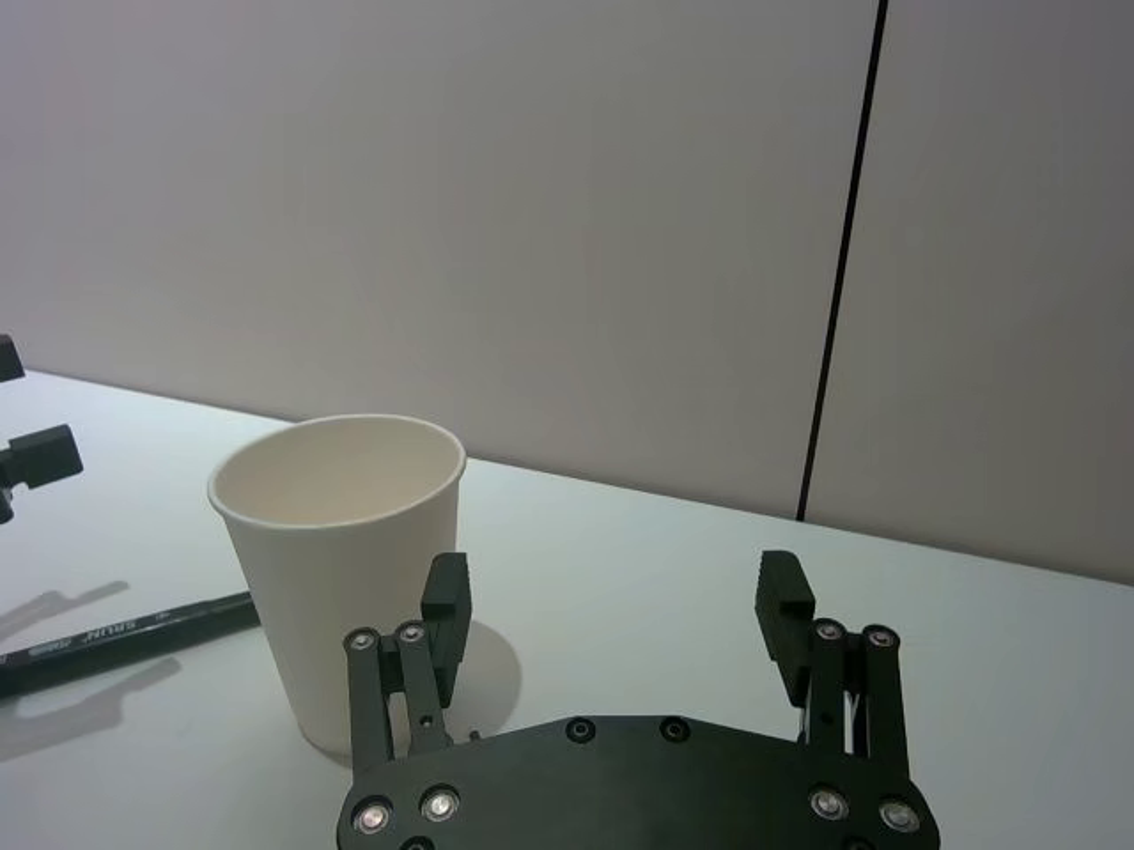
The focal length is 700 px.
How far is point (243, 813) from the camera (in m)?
0.250
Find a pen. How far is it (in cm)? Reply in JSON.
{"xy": [108, 647], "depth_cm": 30.8}
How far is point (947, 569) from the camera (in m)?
0.403
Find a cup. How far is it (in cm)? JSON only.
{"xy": [337, 505], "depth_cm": 29.8}
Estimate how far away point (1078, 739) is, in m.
0.293
